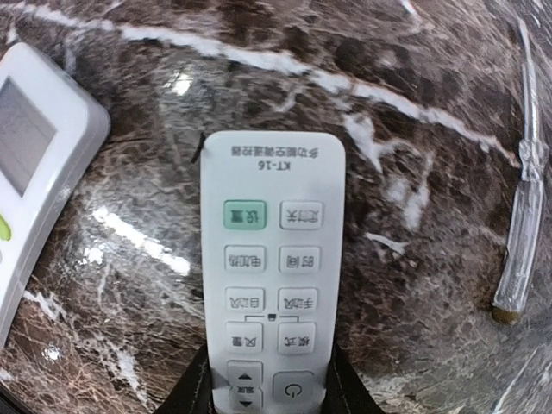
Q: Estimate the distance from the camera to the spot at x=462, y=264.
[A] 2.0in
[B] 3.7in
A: B
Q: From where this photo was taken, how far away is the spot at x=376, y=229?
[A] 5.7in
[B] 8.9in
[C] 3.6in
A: C
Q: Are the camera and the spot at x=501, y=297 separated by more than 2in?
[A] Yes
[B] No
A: A
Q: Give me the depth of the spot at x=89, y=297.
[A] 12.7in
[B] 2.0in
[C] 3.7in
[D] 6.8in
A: C
